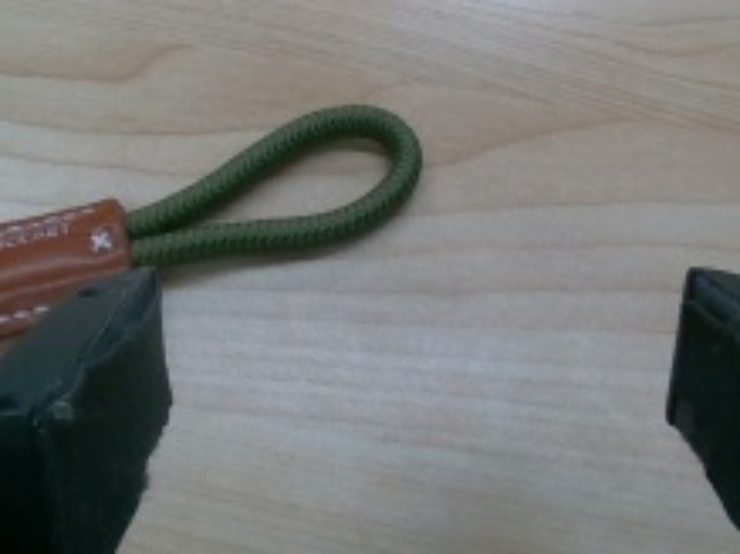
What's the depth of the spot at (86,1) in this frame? 7.1 in
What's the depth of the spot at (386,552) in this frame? 5.4 in
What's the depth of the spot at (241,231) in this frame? 6.0 in
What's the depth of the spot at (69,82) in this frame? 6.8 in
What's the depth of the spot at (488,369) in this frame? 6.0 in
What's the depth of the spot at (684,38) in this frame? 7.4 in
